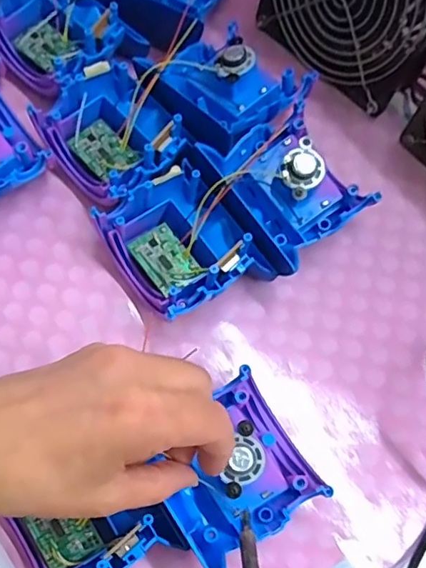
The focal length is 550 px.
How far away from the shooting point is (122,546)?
0.246 m

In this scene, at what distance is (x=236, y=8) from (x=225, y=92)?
0.387ft

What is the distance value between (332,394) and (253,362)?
5.1cm

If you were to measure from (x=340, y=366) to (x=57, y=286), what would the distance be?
7.22 inches

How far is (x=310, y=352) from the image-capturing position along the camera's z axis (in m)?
0.349

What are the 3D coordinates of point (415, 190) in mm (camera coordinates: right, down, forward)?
(137, -58, 422)

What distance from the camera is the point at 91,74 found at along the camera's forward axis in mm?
373

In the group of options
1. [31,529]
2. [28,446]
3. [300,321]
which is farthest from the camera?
[300,321]

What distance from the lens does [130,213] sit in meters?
0.341

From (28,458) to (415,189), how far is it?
336 millimetres

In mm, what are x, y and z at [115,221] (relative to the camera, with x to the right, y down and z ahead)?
(-60, -34, 337)

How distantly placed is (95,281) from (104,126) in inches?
4.00

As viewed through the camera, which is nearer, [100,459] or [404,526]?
[100,459]

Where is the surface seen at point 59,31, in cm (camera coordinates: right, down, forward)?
(-10.8, -16.5, 40.5)

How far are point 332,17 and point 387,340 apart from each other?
0.217m

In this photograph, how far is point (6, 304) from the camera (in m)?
0.329

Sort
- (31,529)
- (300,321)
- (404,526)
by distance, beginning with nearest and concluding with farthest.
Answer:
(31,529) < (404,526) < (300,321)

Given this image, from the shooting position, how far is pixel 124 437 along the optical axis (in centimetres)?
19.2

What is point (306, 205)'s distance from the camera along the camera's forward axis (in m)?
0.368

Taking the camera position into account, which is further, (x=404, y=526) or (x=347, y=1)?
(x=347, y=1)

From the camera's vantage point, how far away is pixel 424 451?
330 millimetres

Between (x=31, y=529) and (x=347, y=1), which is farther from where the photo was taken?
(x=347, y=1)

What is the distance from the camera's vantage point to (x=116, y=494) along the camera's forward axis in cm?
21.0
